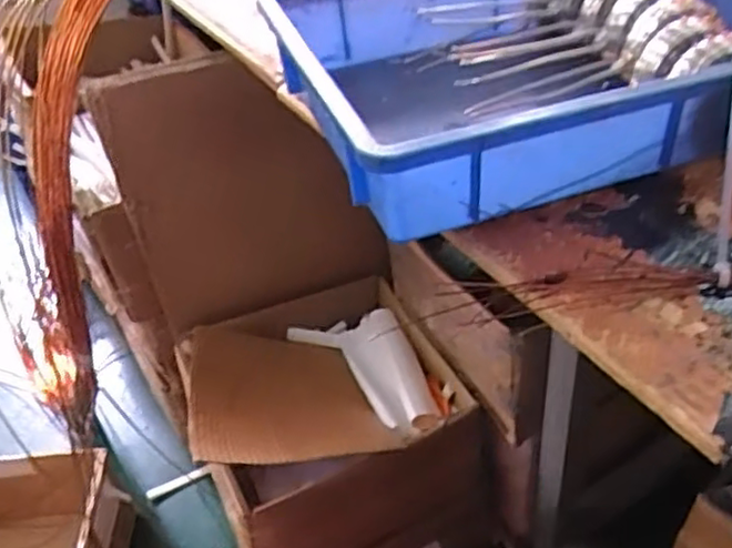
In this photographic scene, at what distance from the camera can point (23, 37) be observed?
4.529 feet

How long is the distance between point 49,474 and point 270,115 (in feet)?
2.262

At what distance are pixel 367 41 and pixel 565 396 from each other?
0.403m

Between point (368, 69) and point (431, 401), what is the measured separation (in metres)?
0.481

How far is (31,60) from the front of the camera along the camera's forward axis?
135.5 cm

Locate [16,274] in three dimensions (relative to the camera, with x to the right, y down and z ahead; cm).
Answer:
(-74.8, 0.3, 170.4)

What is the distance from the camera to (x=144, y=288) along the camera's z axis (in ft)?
3.568

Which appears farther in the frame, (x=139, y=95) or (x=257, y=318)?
(x=257, y=318)

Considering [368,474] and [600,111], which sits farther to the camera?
[368,474]

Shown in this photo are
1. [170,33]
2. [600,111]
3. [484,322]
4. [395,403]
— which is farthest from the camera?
[170,33]

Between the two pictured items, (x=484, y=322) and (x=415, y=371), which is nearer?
(x=484, y=322)

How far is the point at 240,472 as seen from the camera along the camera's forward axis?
2.804 feet

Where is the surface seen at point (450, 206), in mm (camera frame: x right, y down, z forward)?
(55, -43, 478)

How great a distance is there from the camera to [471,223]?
495mm

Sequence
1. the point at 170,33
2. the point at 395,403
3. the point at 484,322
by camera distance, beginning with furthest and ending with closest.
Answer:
the point at 170,33 → the point at 395,403 → the point at 484,322

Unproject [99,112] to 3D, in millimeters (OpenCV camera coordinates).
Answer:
(-305, -186, 907)

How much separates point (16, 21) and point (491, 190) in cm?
119.7

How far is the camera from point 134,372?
1549mm

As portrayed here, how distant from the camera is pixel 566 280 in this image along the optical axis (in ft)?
1.491

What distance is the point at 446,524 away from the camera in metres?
1.018

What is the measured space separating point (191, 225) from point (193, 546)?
21.67 inches

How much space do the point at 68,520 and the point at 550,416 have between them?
828 mm

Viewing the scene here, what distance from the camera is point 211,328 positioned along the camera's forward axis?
1.086 metres
